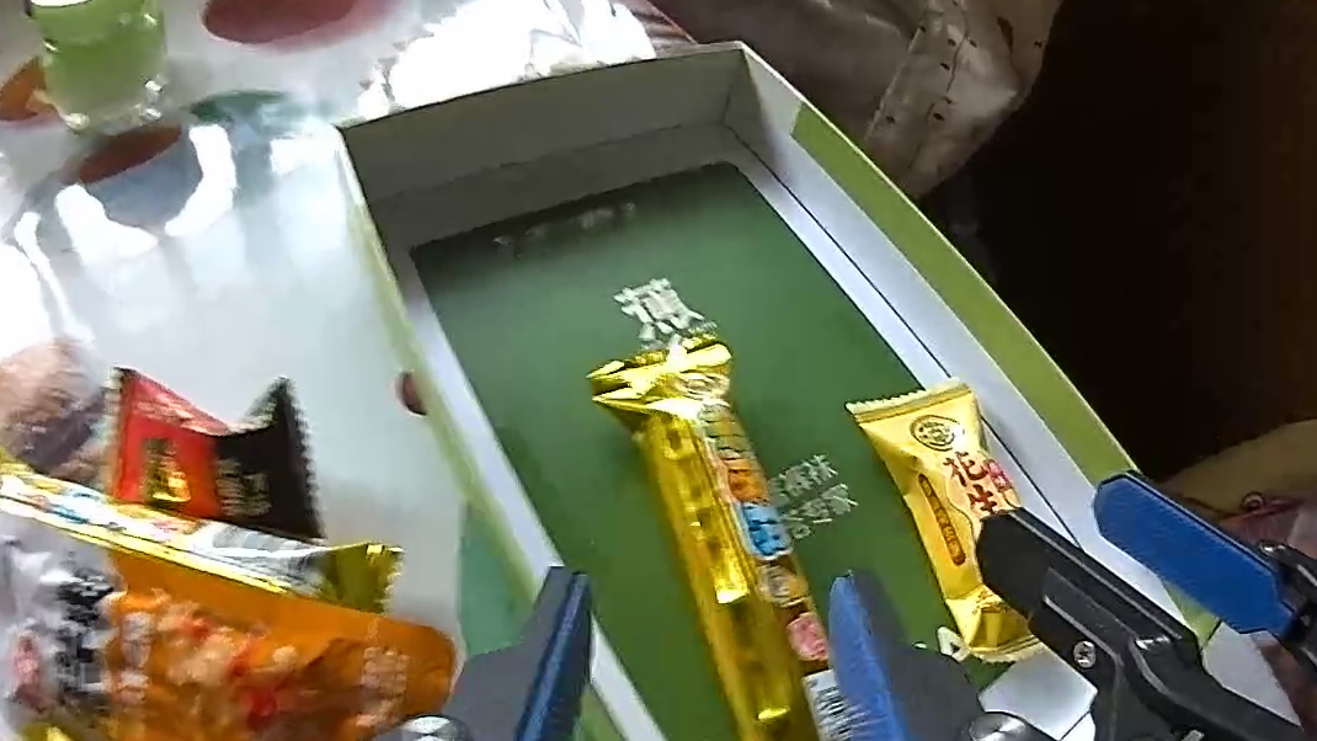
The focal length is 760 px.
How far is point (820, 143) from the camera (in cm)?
23.7
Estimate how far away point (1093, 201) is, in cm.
78.0
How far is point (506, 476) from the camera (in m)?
0.179
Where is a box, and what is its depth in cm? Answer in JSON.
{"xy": [556, 224], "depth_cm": 22.8}
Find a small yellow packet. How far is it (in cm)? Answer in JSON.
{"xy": [926, 435], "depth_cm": 19.5}
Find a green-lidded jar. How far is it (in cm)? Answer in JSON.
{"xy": [97, 57], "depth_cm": 18.8}
